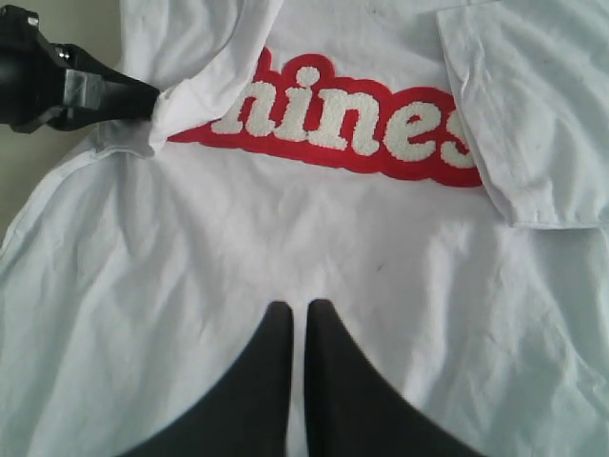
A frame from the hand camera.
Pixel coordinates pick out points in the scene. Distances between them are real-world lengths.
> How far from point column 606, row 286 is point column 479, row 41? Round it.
The distance separating point column 479, row 41 and point column 606, row 286 is roughly 17 cm.
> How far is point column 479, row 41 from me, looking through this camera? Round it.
Point column 479, row 41 has a depth from the camera of 32 cm.
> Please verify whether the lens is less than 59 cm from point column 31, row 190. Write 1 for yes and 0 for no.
1
